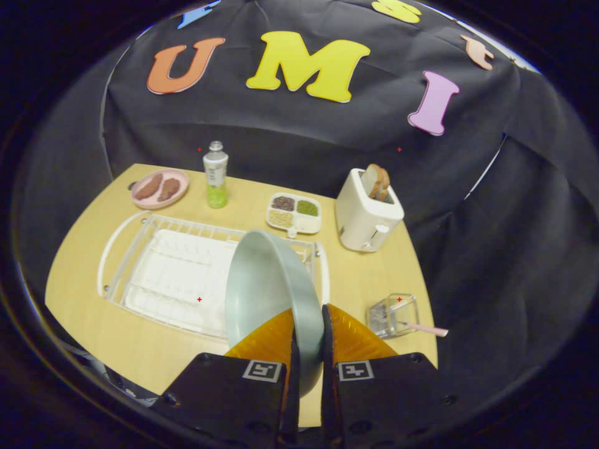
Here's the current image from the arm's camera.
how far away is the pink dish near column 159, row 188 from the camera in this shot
21.9 in.
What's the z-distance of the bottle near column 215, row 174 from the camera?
18.8 in.
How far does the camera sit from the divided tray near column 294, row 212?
25.0 in.
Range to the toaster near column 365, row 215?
18.5 in.
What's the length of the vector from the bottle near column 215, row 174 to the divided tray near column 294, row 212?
10.9 in.
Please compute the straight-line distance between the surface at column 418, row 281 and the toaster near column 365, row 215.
12.8 in.
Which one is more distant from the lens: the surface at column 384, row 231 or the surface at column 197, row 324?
The surface at column 384, row 231.
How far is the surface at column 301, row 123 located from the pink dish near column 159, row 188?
21.6 in.
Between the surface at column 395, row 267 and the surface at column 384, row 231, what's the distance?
6.7 in.
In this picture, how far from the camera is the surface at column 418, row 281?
21.1 in.
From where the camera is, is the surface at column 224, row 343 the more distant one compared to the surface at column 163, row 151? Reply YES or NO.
NO.
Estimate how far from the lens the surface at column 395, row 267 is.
22.0 in.
